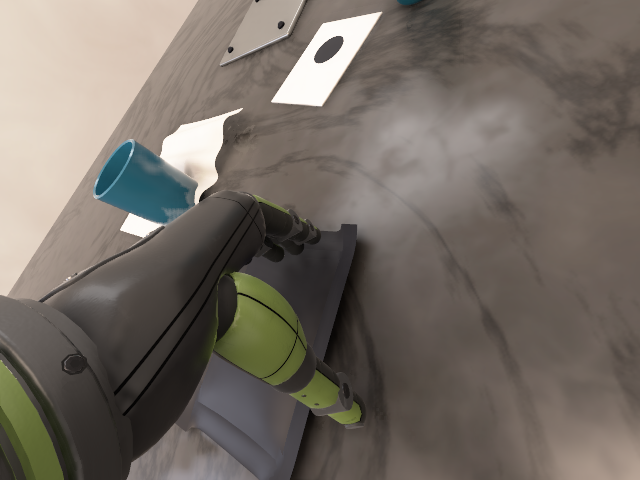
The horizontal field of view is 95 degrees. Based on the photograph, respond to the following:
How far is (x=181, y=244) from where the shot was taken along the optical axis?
0.092 m

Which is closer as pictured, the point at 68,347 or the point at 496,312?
the point at 68,347

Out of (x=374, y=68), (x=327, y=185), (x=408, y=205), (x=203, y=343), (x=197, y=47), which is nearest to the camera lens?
(x=203, y=343)

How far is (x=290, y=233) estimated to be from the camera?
18.1 cm

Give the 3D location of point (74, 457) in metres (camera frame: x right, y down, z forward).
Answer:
(-0.041, 0.037, 0.050)

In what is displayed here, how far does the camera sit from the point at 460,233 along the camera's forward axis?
0.185 metres

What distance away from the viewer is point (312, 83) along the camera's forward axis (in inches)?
13.64

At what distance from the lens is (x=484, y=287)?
6.53 inches

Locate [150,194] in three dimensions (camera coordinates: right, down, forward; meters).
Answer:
(-0.195, -0.052, 0.338)

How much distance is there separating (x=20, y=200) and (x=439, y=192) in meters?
1.379

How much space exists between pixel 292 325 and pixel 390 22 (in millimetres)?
348

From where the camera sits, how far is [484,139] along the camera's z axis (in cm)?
20.2

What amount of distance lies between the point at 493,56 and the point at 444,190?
11.9cm

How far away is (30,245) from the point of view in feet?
3.453

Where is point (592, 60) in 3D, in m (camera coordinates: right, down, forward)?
(0.171, -0.112, 0.184)

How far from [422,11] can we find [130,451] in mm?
387

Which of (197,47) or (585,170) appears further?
(197,47)

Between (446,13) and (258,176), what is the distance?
0.242 meters

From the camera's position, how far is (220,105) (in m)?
0.478

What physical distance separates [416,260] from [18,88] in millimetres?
1390

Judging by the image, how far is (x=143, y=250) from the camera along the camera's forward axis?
0.285 ft

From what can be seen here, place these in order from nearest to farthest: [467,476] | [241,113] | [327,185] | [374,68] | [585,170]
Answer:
[467,476], [585,170], [327,185], [374,68], [241,113]

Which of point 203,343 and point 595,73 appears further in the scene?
point 595,73
